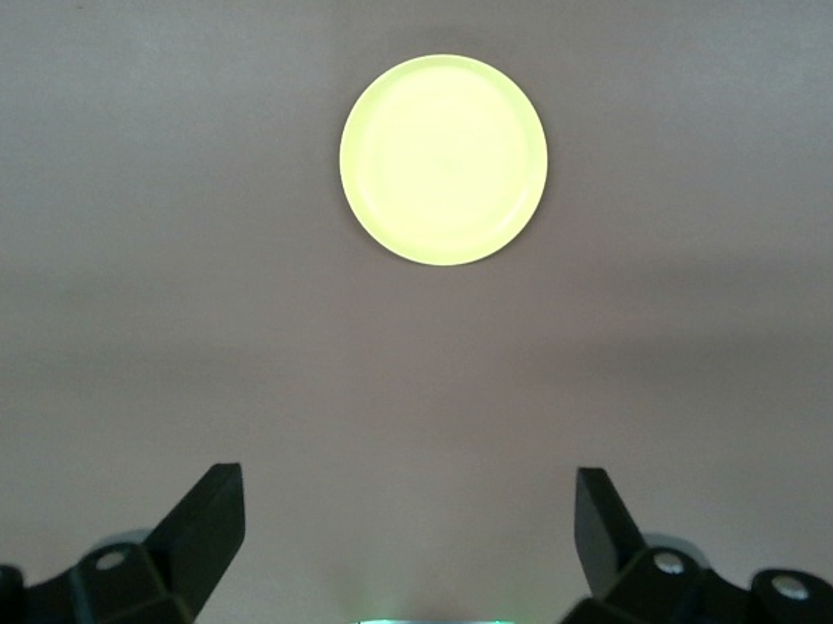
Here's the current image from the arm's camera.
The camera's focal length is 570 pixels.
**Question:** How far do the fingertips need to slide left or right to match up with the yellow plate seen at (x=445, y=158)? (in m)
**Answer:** 0.008 to the right

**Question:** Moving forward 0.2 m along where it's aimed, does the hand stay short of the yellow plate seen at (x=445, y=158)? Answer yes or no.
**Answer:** Yes.

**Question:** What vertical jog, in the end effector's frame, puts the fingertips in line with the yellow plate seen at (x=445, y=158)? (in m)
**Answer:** 0.126 up

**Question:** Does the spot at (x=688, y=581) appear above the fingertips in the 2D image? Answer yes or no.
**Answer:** No.

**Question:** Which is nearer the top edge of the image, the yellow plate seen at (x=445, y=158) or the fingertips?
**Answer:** The yellow plate seen at (x=445, y=158).

